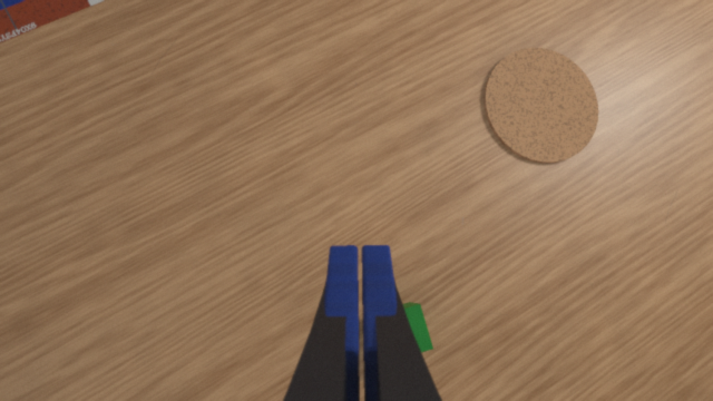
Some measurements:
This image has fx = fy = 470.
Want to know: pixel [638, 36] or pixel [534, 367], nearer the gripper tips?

pixel [534, 367]

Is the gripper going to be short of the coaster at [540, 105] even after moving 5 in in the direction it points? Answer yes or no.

yes

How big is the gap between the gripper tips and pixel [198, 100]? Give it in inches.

approximately 11.6 in

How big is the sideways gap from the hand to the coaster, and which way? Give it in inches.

right by 6.3 in

